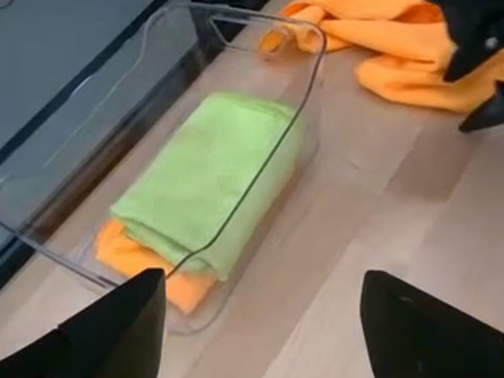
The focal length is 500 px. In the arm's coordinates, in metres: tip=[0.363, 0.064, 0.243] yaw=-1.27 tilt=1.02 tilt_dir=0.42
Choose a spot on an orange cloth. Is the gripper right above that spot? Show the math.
Orange cloth: pixel (126, 257)
Going straight down, the gripper lands: below the picture
Gap right in the picture ≈ -0.127 m
Gap up in the picture ≈ 0.160 m
Picture right, in the arm's axes = (cos(yaw), sin(yaw)) = (cos(-1.27), sin(-1.27)) = (0.296, -0.955)
Picture up, in the arm's axes = (-sin(yaw), cos(yaw)) = (0.955, 0.296)
Move = gap right × picture right + gap up × picture up = -0.127 × (0.296, -0.955) + 0.160 × (0.955, 0.296) = (0.115, 0.169) m
New position = tip + move = (0.363, 0.064) + (0.115, 0.169) = (0.478, 0.233) m
Distance to move = √(0.115² + 0.169²) = 0.204 m
Lined up (within 0.02 m)? 0.204 ≥ 0.02, so no
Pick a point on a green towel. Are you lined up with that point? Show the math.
Green towel: pixel (174, 208)
Going straight down, the gripper lands: below the picture
Gap right in the picture ≈ -0.084 m
Gap up in the picture ≈ 0.184 m
Picture right, in the arm's axes = (cos(yaw), sin(yaw)) = (cos(-1.27), sin(-1.27)) = (0.296, -0.955)
Picture up, in the arm's axes = (-sin(yaw), cos(yaw)) = (0.955, 0.296)
Move = gap right × picture right + gap up × picture up = -0.084 × (0.296, -0.955) + 0.184 × (0.955, 0.296) = (0.151, 0.135) m
New position = tip + move = (0.363, 0.064) + (0.151, 0.135) = (0.514, 0.199) m
Distance to move = √(0.151² + 0.135²) = 0.203 m
Lined up (within 0.02 m)? 0.203 ≥ 0.02, so no
